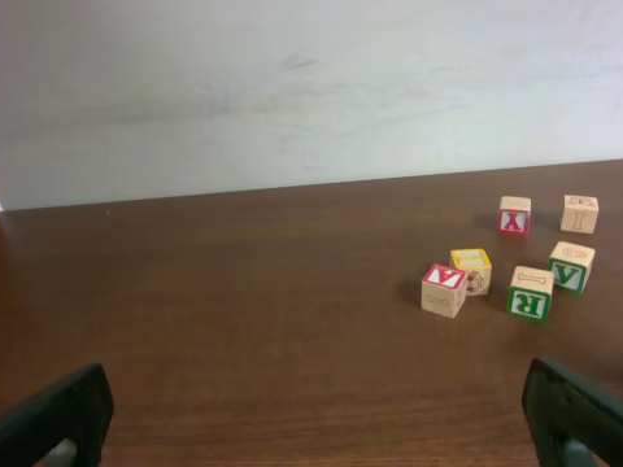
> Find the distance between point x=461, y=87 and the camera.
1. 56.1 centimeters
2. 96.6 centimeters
1.
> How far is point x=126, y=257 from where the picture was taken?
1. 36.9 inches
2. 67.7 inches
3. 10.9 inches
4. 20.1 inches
4.
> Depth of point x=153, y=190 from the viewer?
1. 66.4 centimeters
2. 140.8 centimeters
1.
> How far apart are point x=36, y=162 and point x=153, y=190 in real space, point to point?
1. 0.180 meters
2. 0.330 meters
1.
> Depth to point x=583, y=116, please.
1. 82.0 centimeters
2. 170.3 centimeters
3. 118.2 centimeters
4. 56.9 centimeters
4.
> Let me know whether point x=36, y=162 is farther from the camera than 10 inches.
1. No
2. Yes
2.
